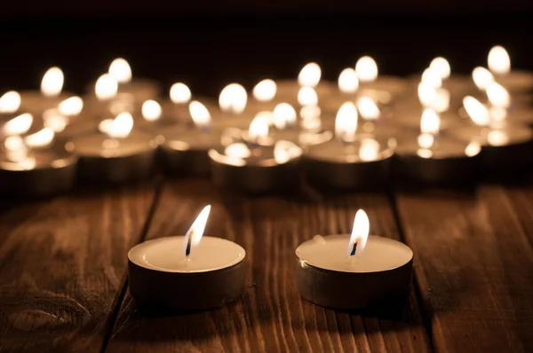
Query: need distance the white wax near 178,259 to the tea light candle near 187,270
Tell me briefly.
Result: Best guess: 1.6 centimetres.
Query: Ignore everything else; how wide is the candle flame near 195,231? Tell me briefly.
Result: Something like 0.5 centimetres.
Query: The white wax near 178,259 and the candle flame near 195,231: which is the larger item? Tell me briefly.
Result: the white wax
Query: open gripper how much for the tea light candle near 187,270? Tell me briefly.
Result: Roughly 3.8 centimetres.
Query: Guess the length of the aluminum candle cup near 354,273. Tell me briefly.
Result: I'd say 3.7 centimetres.
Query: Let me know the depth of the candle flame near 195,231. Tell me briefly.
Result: 44.0 centimetres.
